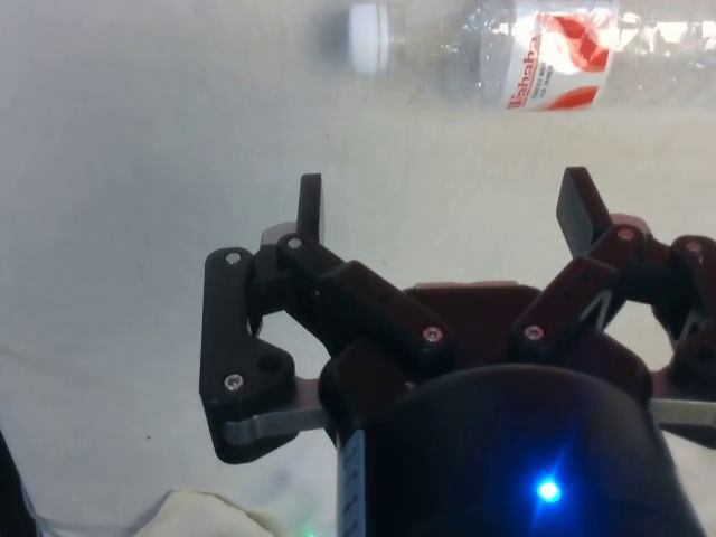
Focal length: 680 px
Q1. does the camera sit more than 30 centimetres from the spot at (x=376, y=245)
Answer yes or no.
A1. Yes

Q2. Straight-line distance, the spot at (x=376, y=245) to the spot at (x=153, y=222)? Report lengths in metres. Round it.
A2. 0.15 metres

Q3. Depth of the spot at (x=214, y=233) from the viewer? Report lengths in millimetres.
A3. 451 millimetres

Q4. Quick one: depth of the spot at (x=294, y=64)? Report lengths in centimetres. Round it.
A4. 37 centimetres

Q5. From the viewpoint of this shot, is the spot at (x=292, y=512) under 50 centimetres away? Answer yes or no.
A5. No

